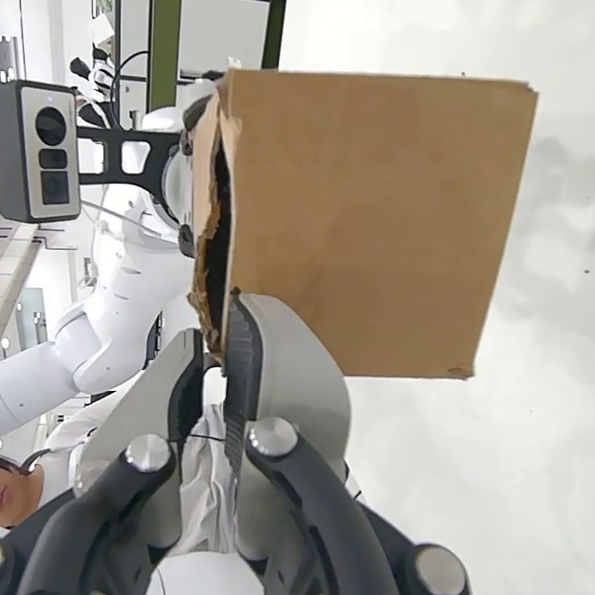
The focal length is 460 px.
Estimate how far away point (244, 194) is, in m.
0.117
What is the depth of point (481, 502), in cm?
29.0
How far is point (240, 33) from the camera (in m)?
1.009
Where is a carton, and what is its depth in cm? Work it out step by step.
Position in the image: (374, 226)
Opposite edges: (352, 376), (369, 75)
Apparent size = √((369 - 352)² + (376 - 75)²) = 301 px
Actual size ≈ 8.2 cm
Depth = focal length × actual size / apparent size = 460 × 8.2 / 301 = 12.5 cm
